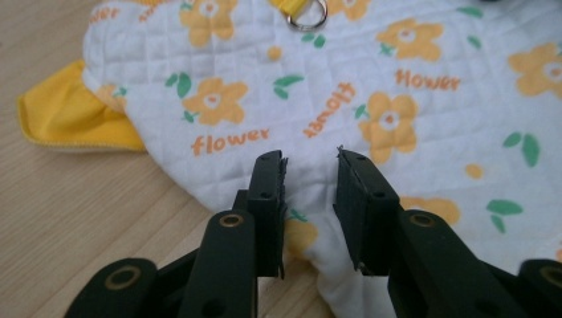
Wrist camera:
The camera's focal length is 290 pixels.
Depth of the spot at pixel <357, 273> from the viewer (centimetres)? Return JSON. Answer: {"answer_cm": 9}
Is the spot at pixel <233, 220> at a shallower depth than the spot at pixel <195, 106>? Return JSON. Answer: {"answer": true}
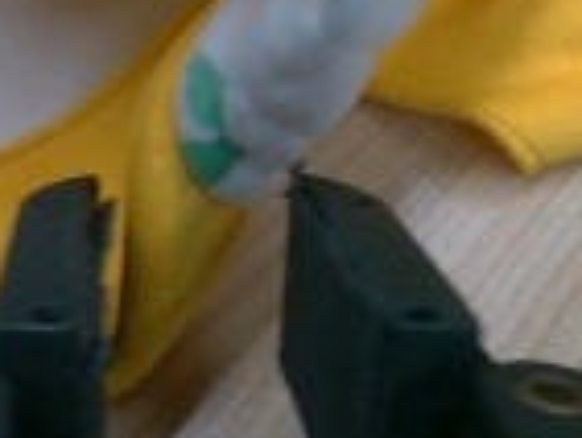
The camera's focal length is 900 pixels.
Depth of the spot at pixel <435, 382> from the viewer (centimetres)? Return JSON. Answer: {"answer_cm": 8}
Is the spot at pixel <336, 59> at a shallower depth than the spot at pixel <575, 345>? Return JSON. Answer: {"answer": true}
